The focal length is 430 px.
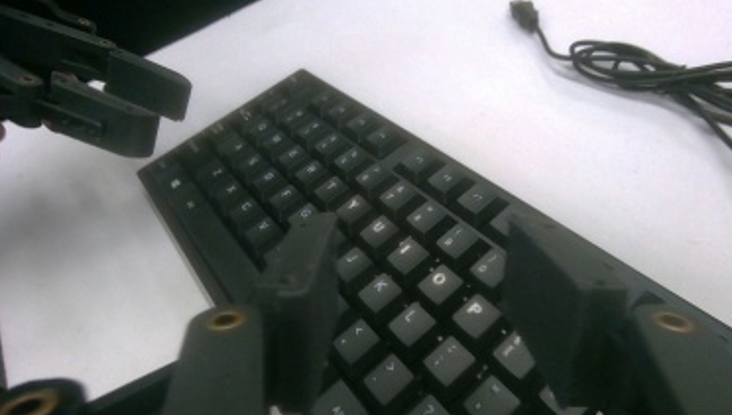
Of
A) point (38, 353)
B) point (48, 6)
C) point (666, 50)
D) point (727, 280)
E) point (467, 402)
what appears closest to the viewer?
point (467, 402)

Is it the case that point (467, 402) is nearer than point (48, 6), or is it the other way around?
point (467, 402)

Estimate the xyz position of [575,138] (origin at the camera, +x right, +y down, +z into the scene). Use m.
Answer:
(0.115, -0.038, 0.229)

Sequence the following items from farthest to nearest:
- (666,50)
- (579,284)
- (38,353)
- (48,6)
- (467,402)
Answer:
(666,50) → (48,6) → (38,353) → (467,402) → (579,284)

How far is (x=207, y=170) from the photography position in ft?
0.809

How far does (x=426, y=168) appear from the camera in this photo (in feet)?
0.674

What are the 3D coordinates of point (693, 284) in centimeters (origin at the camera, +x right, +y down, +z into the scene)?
(13.0, 3.0, 16.3)

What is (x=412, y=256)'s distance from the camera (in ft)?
0.573

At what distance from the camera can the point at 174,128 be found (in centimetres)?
31.8

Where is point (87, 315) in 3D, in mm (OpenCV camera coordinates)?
(-140, 55, 219)

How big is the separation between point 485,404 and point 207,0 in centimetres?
49.7

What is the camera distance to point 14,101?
0.178 metres

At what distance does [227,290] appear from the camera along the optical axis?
0.190 meters

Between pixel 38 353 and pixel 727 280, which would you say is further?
pixel 38 353

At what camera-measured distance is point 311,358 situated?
0.244 ft

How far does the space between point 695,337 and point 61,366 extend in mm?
243

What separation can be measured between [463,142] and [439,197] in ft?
0.212

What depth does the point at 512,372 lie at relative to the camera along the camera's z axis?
0.446ft

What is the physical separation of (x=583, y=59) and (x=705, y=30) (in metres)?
0.092

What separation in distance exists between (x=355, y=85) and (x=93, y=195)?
0.618 feet

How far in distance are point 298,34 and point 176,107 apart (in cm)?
17.5

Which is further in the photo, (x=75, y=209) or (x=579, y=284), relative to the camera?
(x=75, y=209)

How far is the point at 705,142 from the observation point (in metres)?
0.208
